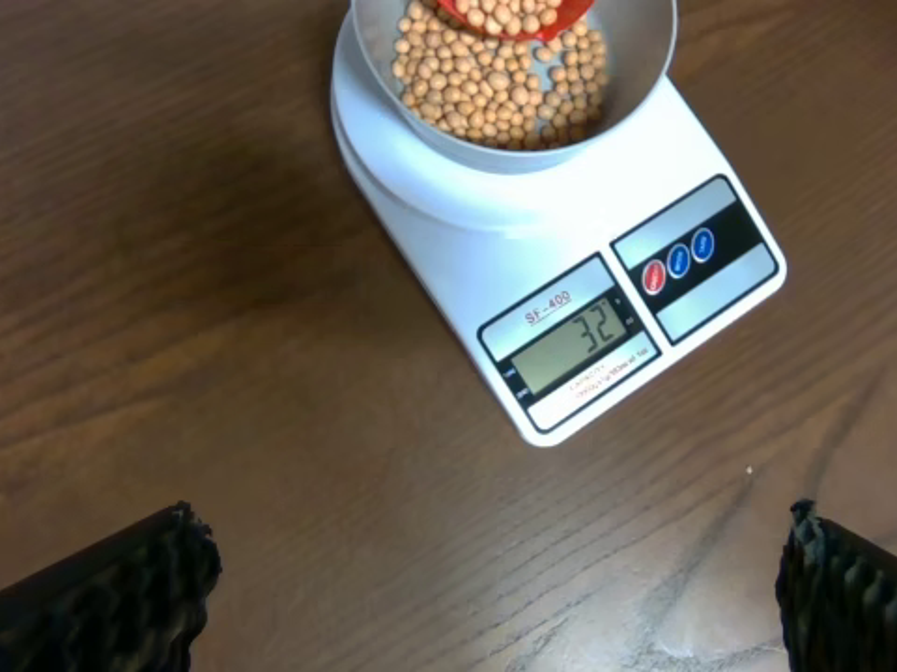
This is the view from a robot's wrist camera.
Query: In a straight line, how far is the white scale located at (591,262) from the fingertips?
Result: Roughly 194 mm.
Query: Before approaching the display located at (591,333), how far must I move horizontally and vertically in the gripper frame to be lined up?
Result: 40 mm right; 46 mm down.
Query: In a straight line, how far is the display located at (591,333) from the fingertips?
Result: Roughly 185 mm.
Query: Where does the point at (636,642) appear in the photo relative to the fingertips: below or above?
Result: Below.
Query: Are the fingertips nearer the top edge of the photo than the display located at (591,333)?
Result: No.
